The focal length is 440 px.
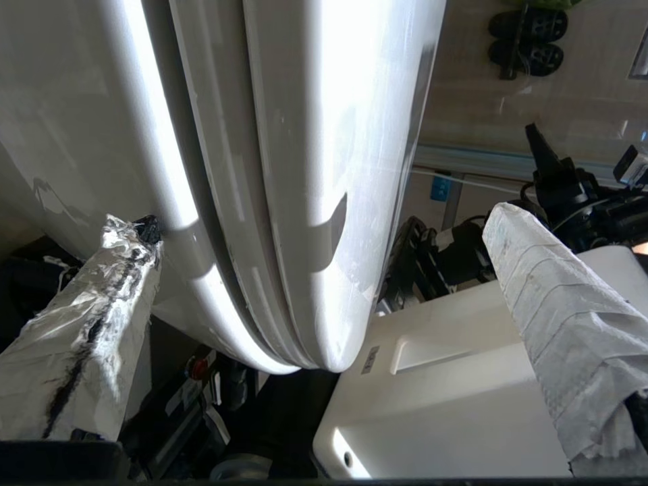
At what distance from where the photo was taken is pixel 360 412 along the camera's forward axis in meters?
0.36

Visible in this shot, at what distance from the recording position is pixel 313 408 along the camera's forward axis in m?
0.42

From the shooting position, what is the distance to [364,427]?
1.170ft

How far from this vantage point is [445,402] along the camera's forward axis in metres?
0.33

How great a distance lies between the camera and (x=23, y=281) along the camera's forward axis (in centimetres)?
46.6

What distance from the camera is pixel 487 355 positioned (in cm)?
35.1

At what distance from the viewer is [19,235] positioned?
0.50 meters

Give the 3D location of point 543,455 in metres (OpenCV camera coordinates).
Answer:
(0.156, 0.153, 0.327)

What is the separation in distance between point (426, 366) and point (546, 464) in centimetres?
11.0

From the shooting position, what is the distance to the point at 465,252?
27.88 inches

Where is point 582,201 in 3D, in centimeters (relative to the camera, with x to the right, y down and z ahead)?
(36.0, -5.8, 64.6)

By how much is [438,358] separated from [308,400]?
5.15 inches

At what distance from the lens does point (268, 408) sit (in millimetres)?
445

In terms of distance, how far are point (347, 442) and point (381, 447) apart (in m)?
0.03

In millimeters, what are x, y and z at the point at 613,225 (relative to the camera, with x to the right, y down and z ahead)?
(403, -25, 651)

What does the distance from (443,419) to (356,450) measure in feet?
0.26
